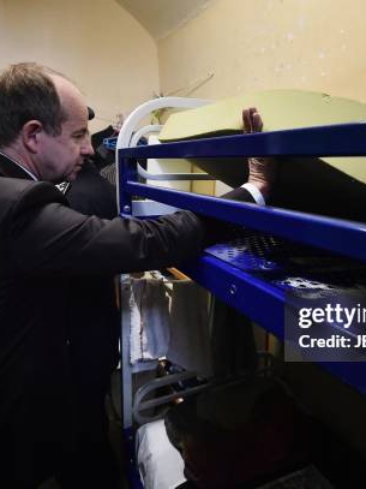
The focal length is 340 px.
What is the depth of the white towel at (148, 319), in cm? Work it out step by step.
Edges: (149, 277), (148, 360)
True span ≈ 29.3 cm
Span in pixels = sqrt((149 - 148)^2 + (360 - 277)^2) = 83 px
Depth = focal length * true span / span in pixels = 340 * 29.3 / 83 = 120.0 cm
